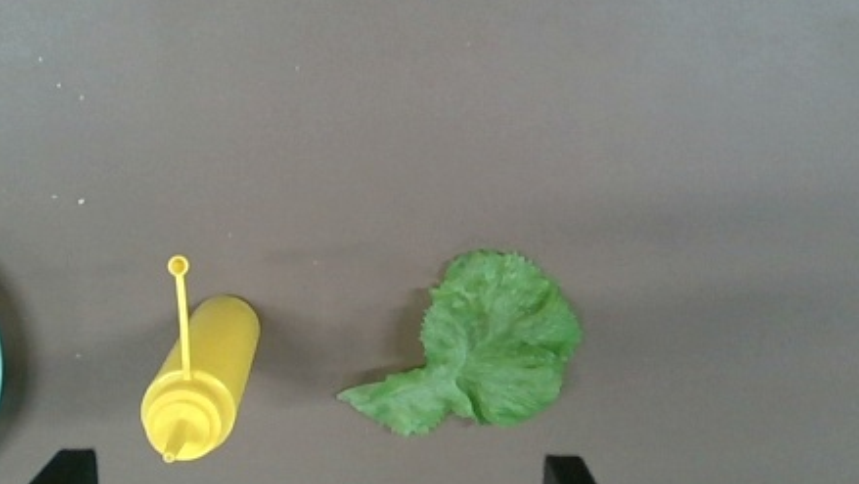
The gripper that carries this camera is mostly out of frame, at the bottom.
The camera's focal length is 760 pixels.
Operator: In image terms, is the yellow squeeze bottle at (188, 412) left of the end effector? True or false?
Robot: True.
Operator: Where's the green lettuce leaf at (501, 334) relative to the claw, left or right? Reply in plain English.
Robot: In the photo, the green lettuce leaf at (501, 334) is found to the right of the gripper.
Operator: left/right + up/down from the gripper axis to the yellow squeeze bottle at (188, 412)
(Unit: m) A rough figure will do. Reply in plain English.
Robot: In gripper coordinates, pointing the fingers straight at the yellow squeeze bottle at (188, 412) calls for a shift of 0.08 m to the left and 0.07 m down.
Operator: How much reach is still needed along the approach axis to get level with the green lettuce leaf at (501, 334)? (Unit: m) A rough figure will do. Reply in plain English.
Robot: Only counting the approach direction, the green lettuce leaf at (501, 334) is forward of the fingertip plane by 0.35 m.
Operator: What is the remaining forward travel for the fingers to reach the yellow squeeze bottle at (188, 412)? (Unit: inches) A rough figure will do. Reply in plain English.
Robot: Along where the gripper points, the separation between its tips and the yellow squeeze bottle at (188, 412) is 8 in.
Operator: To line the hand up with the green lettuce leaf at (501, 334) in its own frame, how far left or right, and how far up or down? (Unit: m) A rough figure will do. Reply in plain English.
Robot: In the gripper's frame, pointing the fingers straight at the green lettuce leaf at (501, 334) calls for a shift of 0.10 m to the right and 0.08 m down.
